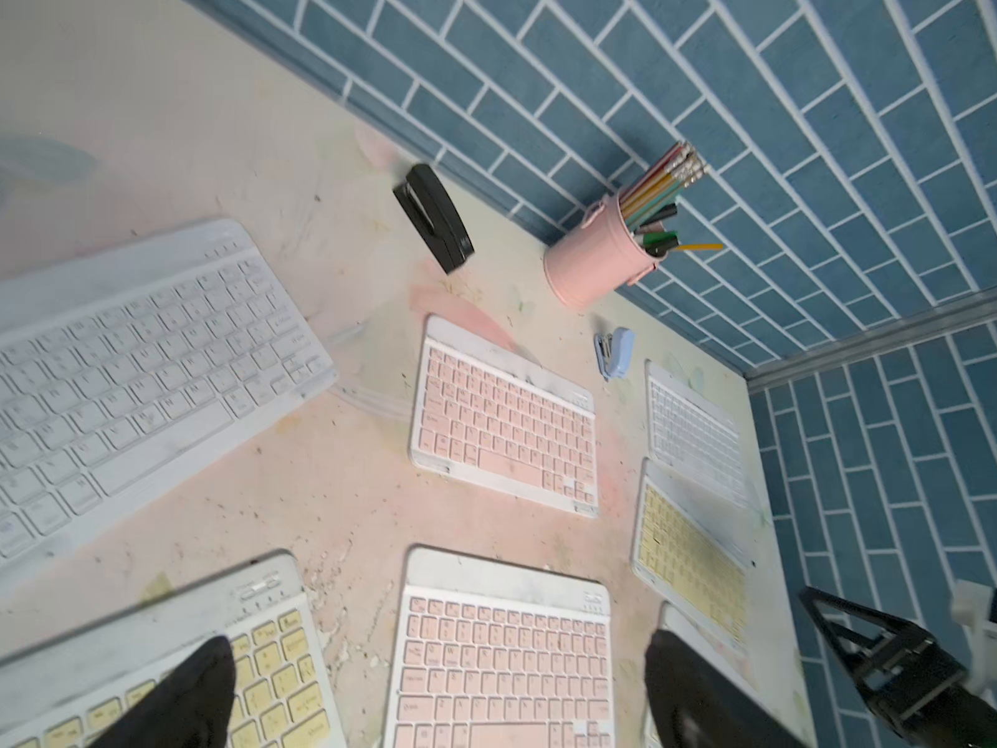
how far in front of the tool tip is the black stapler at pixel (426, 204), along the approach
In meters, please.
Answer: 0.396m
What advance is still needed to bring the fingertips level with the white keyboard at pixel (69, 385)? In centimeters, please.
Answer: 16.6cm
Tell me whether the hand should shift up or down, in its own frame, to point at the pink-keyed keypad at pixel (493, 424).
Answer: Down
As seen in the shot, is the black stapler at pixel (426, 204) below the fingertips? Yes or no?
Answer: No
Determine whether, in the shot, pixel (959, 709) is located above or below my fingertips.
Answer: Below
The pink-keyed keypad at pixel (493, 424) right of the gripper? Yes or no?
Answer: Yes
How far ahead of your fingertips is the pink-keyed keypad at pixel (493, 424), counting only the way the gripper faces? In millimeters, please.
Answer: 300mm
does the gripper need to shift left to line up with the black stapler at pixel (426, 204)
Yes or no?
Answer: Yes
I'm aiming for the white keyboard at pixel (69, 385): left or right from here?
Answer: Left
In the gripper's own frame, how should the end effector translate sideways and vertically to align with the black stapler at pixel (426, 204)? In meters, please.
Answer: 0.015m left, 0.062m up
